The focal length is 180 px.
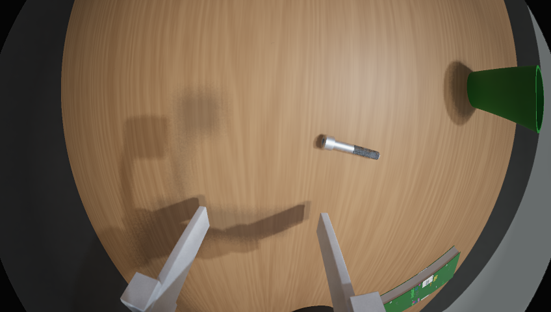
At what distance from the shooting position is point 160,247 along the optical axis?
0.200 meters

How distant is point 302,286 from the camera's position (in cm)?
21.5

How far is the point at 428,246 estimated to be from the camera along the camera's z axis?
0.198m

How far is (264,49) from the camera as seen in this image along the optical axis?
5.10 inches

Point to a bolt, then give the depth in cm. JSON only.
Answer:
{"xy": [347, 147], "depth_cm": 14.3}

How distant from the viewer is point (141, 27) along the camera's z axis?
0.118m

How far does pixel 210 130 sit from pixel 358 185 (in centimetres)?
14.7

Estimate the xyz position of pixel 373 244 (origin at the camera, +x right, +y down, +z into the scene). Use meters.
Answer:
(0.124, 0.112, 0.189)

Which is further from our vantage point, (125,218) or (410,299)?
(410,299)

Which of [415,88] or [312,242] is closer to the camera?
[415,88]

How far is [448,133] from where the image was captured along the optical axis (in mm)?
144

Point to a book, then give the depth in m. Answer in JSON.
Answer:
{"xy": [422, 283], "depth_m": 0.201}

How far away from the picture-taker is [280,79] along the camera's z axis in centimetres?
13.7

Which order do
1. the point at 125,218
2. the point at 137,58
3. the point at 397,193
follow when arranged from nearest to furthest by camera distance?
the point at 137,58 → the point at 397,193 → the point at 125,218

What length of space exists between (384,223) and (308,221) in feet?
0.313

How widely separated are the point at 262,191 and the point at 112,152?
0.621 feet

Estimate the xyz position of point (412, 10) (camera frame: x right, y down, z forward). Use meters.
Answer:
(0.142, -0.150, 0.106)

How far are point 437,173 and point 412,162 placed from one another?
5.4 centimetres

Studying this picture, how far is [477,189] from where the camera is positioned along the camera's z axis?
0.167m
